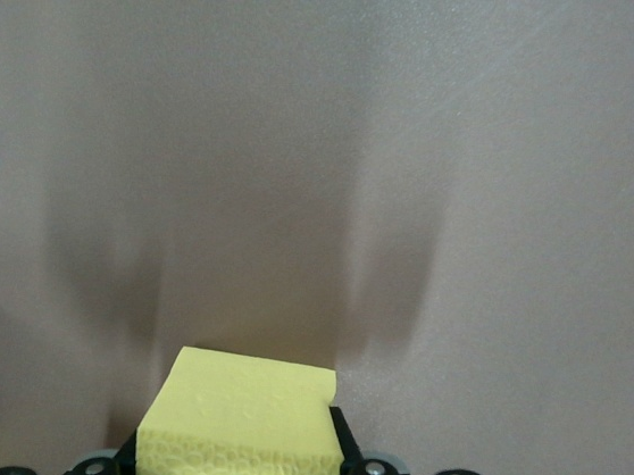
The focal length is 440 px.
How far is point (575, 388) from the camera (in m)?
0.166
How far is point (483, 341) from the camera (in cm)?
16.5
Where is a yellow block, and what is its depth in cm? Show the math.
Pixel: (239, 453)
Edges: (138, 445), (341, 455)
Apparent span = √((341 − 138)² + (455 − 445)²) = 203 px
Actual span ≈ 5.4 cm
Distance = focal length × actual span ÷ apparent span = 440 × 5.4 ÷ 203 = 11.7 cm
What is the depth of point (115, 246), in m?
0.169
